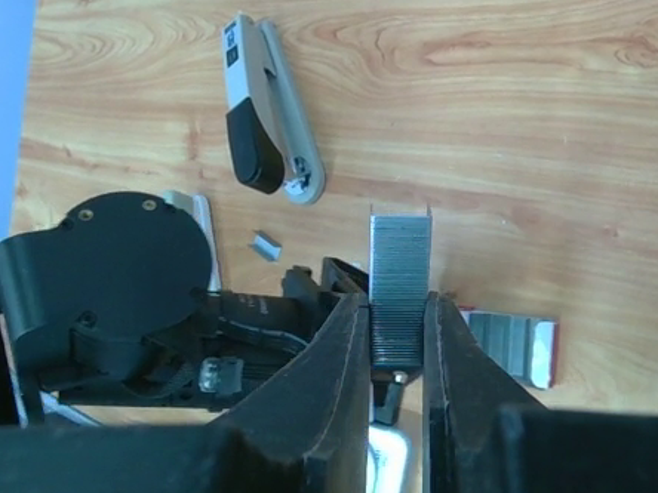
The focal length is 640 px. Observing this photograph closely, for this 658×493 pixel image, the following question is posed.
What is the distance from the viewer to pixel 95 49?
2.226 feet

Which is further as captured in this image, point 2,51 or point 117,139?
point 2,51

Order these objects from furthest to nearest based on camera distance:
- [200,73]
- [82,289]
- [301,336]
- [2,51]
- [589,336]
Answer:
[2,51], [200,73], [589,336], [301,336], [82,289]

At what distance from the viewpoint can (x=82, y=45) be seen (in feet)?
2.283

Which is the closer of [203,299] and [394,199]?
[203,299]

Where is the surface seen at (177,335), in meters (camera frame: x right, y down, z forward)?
(-0.054, 0.032, 0.236)

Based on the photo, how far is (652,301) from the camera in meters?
0.317

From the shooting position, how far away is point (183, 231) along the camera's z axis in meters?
0.236

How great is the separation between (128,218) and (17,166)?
628 millimetres

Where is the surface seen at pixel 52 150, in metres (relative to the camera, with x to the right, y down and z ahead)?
(-0.301, -0.107, 0.729)

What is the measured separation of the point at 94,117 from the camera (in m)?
0.675

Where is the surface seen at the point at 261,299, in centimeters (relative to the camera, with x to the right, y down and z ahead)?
(-3.2, 2.6, 31.7)

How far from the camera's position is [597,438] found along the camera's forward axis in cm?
3.3

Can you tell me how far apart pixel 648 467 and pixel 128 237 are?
0.711ft

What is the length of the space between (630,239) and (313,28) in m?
0.282

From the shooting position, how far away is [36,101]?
29.79 inches

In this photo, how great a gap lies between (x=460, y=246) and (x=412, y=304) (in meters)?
0.270

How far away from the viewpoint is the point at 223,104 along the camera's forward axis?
0.544m

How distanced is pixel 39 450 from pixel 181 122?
22.39 inches

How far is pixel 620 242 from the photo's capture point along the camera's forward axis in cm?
32.9

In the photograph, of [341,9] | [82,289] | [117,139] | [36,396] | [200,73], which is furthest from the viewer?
[117,139]

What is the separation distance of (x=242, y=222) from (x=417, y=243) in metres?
0.407

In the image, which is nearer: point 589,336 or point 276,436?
point 276,436
